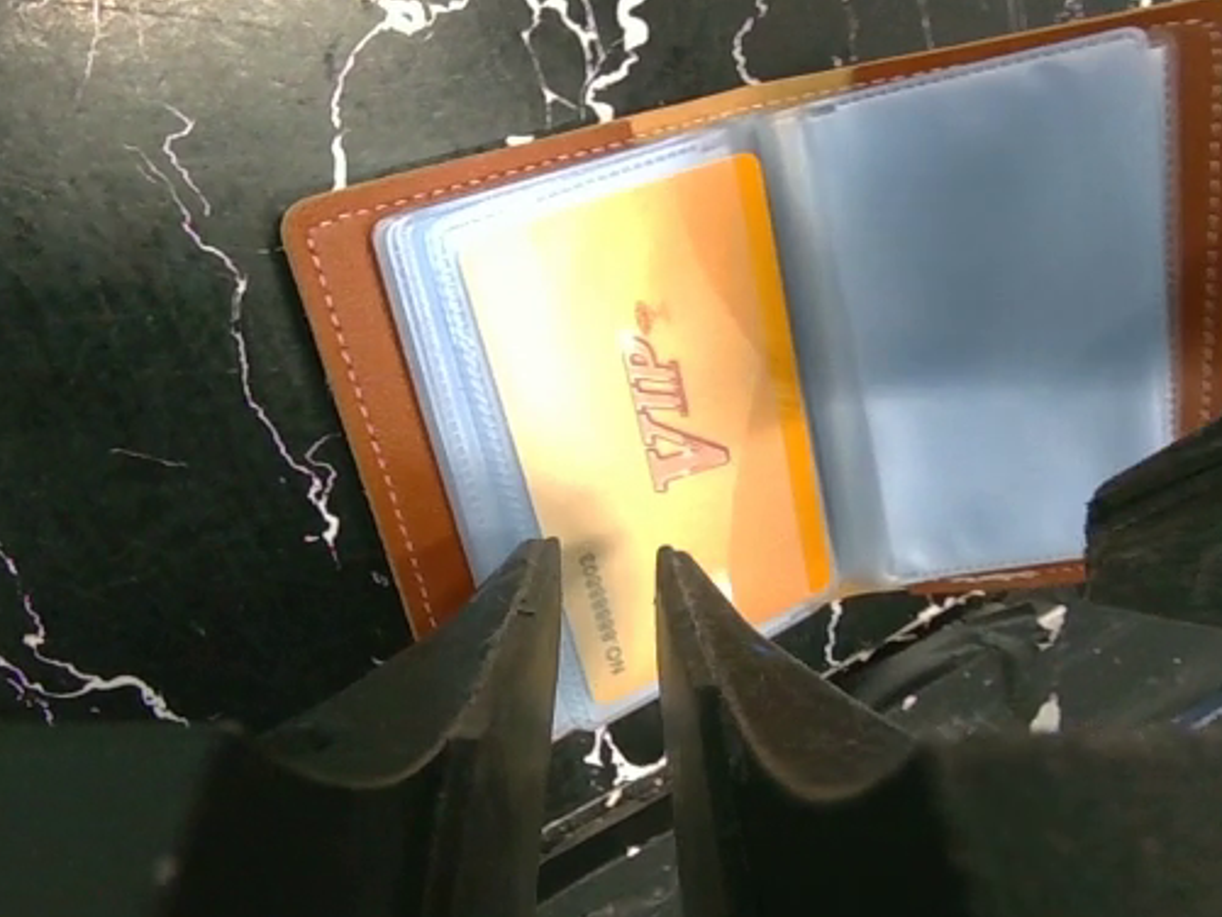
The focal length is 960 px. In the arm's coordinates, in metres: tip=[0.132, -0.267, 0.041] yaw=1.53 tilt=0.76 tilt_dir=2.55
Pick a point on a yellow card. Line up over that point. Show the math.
Yellow card: pixel (630, 310)
Going straight down, the gripper lands at: (568, 543)
Gap right in the image ~ 0.010 m
Gap up in the image ~ 0.038 m
Image right, in the arm's axes = (cos(yaw), sin(yaw)) = (cos(1.53), sin(1.53)) = (0.041, 0.999)
Image up, in the arm's axes = (-sin(yaw), cos(yaw)) = (-0.999, 0.041)
Move = gap right * image right + gap up * image up = 0.010 * (0.041, 0.999) + 0.038 * (-0.999, 0.041) = (-0.038, 0.012) m
Target = tip + move = (0.132, -0.267) + (-0.038, 0.012) = (0.094, -0.255) m
Distance to move = sqrt((-0.038)**2 + 0.012**2) = 0.040 m
Lined up already (within 0.02 m)? 0.040 >= 0.02, so no
